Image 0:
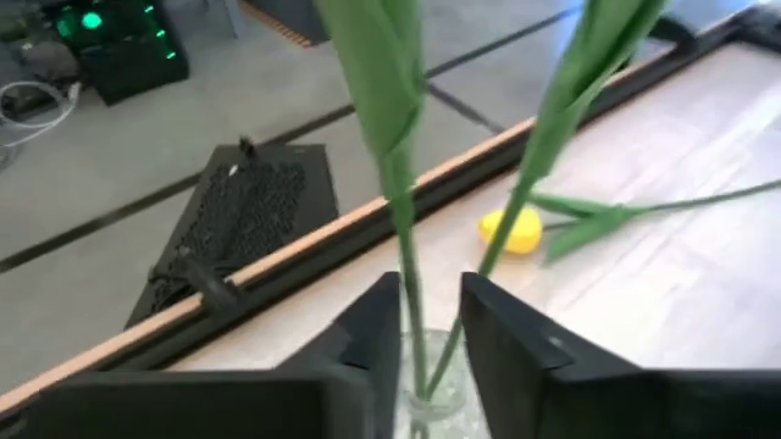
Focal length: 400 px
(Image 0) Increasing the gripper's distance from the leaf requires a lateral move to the left.
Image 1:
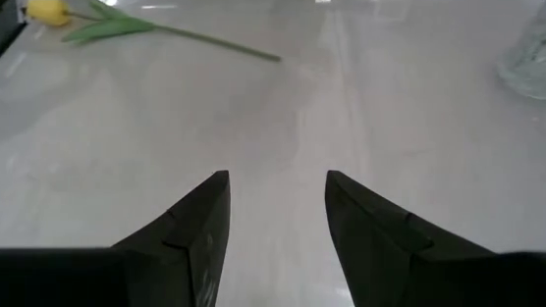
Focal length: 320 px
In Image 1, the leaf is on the left.
